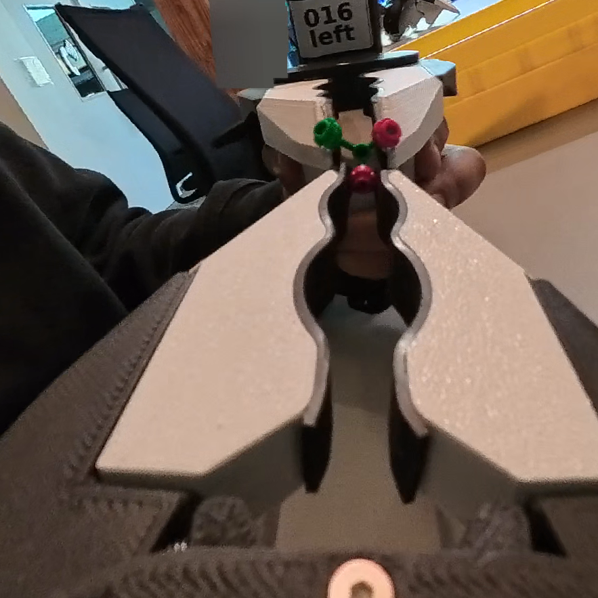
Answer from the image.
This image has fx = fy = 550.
Operator: is point <20, 483> further away than 1 in from cam
Yes or no?
Robot: yes
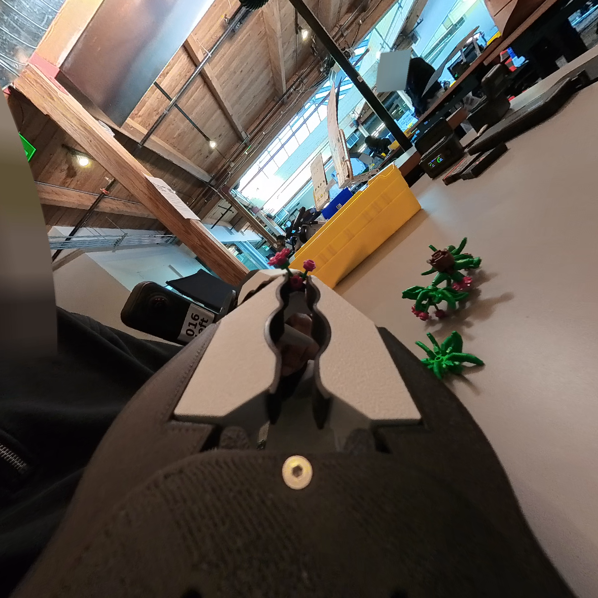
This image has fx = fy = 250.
Operator: is point <336, 58> further away than 110 in from cam
Yes or no?
Robot: no
